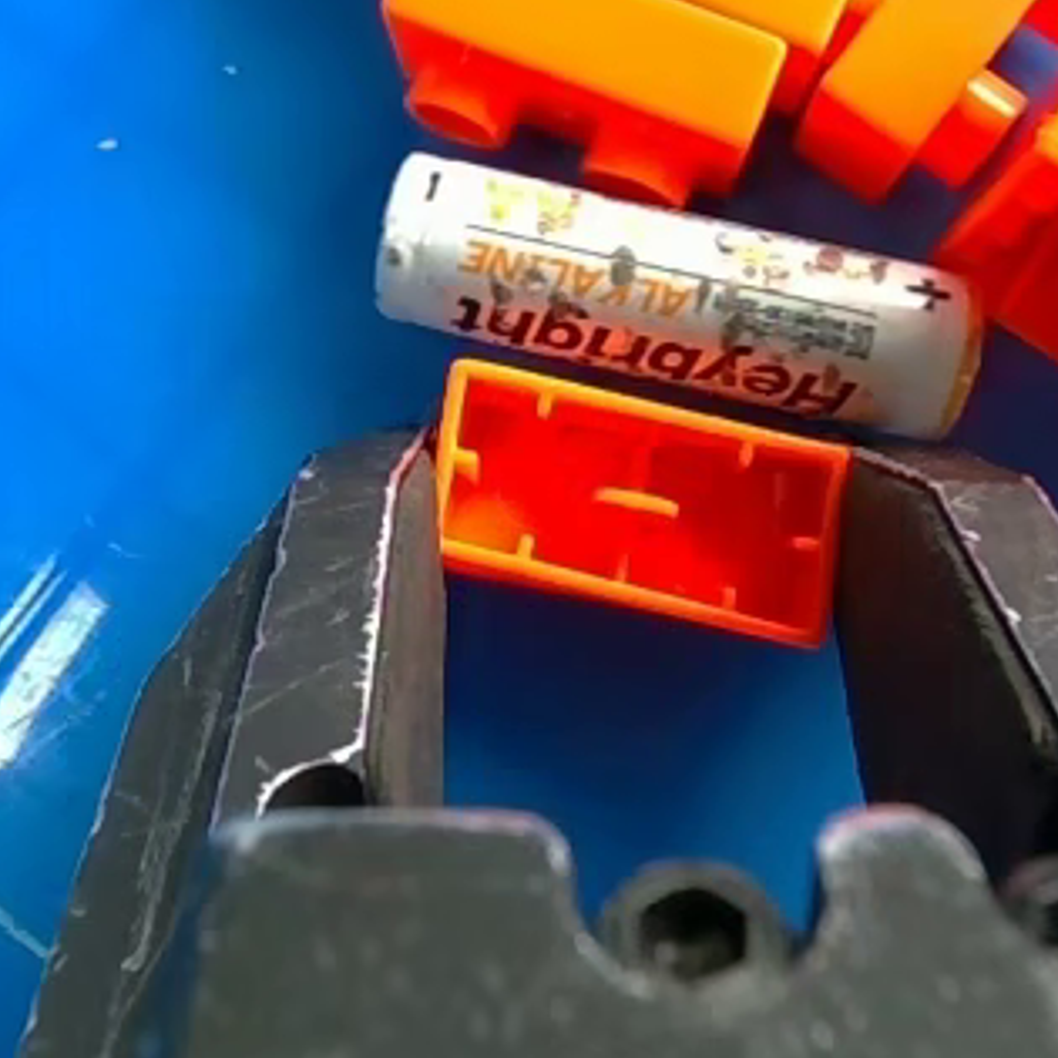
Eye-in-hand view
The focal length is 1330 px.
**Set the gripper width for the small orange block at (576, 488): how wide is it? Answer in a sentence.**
The estimated width of the small orange block at (576, 488) is 0.6 inches.

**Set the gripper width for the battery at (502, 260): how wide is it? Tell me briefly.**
The estimated width of the battery at (502, 260) is 0.5 inches.

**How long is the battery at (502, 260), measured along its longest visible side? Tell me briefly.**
At its longest, the battery at (502, 260) measures roughly 1.8 inches.

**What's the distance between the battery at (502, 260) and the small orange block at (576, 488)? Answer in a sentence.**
Taking depth into account, the battery at (502, 260) and the small orange block at (576, 488) are 0.7 inches apart.

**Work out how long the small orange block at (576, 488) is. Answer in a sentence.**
Judging from the image, the small orange block at (576, 488) is about 1.1 inches long.

